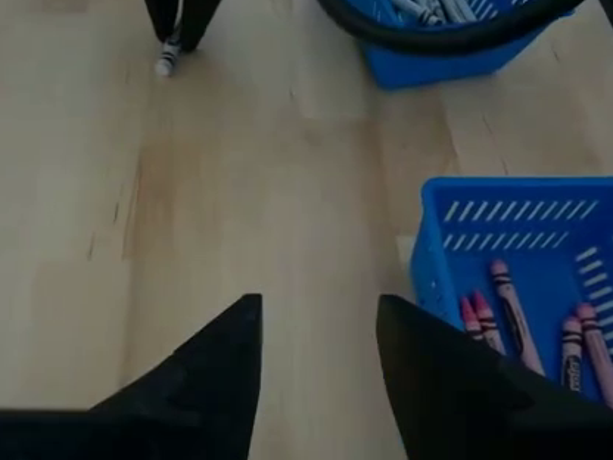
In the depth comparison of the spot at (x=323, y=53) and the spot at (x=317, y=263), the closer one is the spot at (x=317, y=263).
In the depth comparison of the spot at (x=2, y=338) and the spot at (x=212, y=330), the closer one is the spot at (x=212, y=330).
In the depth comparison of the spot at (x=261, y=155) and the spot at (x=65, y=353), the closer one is the spot at (x=65, y=353).
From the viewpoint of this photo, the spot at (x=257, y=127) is 0.282 metres away.
